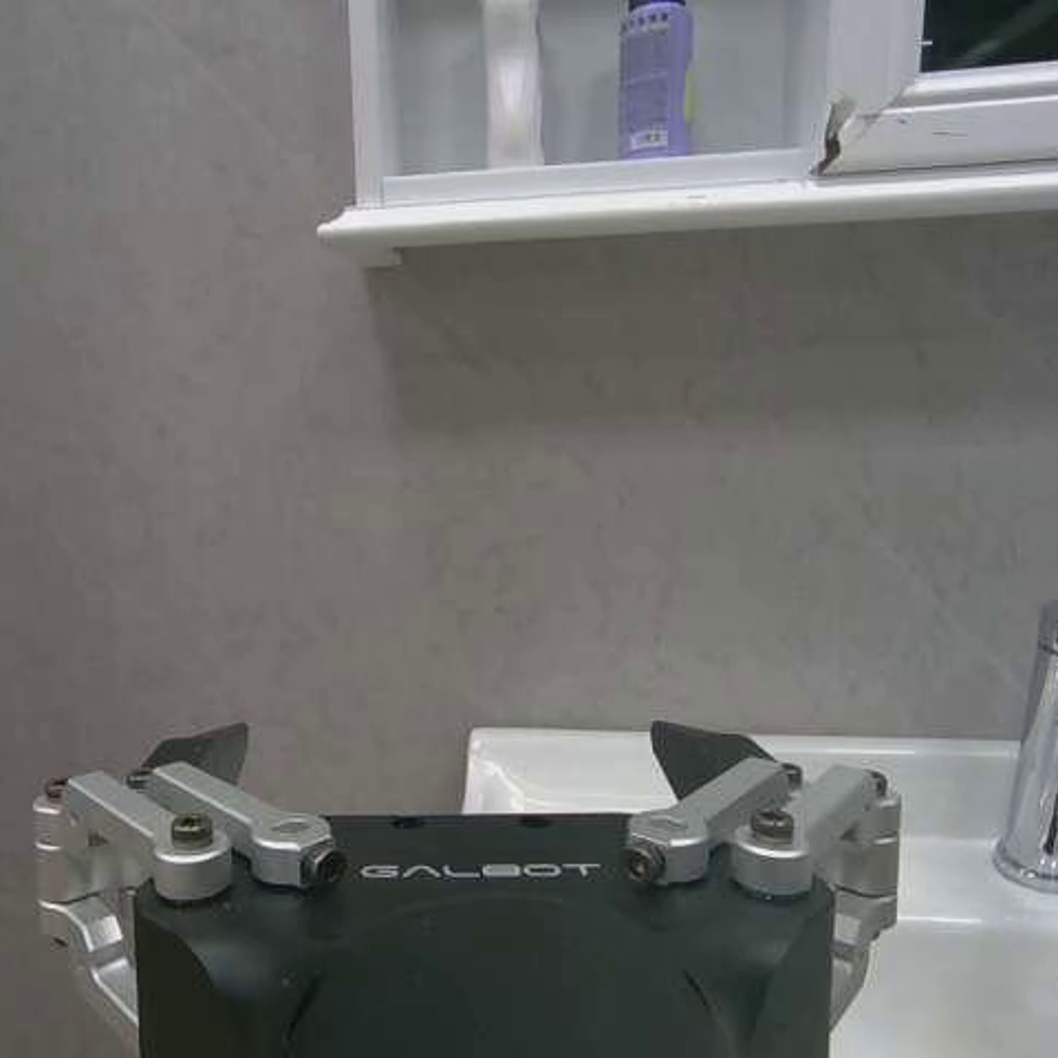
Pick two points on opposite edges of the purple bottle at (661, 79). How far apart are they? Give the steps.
True span ≈ 4.1 cm
Opposite edges: (620, 79), (688, 79)
Span in the image = 688 - 620 = 68 px
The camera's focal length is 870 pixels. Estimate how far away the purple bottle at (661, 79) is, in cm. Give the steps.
Depth = focal length × true span / span in the image = 870 × 4.1 / 68 = 52.5 cm
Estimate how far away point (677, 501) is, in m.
0.643
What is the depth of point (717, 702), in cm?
66.7
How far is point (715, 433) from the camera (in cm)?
62.9
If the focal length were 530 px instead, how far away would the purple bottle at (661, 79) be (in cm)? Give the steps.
Depth = focal length × true span / span in the image = 530 × 4.1 / 68 = 32.0 cm
